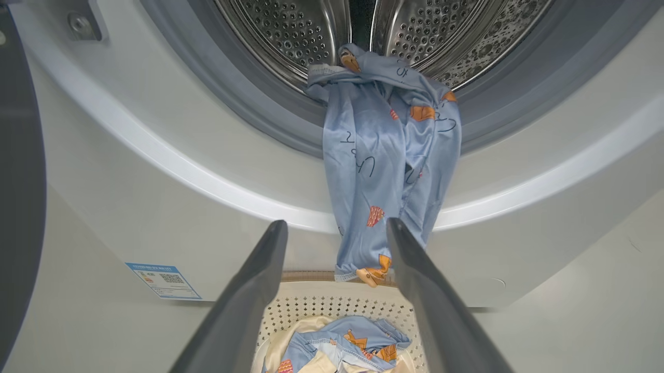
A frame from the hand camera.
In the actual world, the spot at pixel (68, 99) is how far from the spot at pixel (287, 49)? 18.6 centimetres
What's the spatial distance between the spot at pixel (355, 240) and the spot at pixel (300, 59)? 19.8 centimetres
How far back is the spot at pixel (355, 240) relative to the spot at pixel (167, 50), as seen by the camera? 5.8 centimetres
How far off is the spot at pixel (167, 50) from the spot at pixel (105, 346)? 47.5 centimetres
